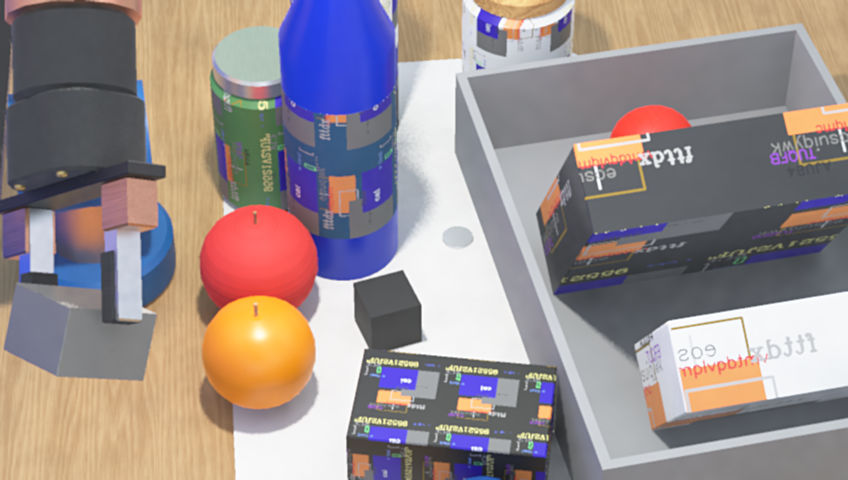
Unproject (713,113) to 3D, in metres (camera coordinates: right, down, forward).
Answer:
(0.216, -0.094, 1.659)

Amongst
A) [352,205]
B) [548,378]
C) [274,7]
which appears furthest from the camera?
[274,7]

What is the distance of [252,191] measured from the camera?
1.569m

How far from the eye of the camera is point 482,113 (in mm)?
1608

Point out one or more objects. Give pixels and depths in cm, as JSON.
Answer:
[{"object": "coin", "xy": [457, 237], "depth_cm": 156.8}]

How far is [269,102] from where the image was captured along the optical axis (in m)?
1.516

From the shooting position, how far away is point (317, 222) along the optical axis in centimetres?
150.6

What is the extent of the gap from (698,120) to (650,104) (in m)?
0.044

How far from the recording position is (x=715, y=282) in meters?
1.534

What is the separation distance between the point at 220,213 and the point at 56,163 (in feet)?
1.992

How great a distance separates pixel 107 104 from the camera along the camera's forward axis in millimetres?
998

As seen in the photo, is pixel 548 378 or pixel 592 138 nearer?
pixel 548 378

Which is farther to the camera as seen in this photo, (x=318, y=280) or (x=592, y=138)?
(x=592, y=138)

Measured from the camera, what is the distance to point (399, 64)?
1712 mm

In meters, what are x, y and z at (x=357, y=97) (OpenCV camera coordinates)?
(-0.043, -0.091, 1.429)

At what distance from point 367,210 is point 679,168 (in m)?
0.224

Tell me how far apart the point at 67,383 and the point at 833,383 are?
0.499m

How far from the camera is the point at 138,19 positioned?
1036mm
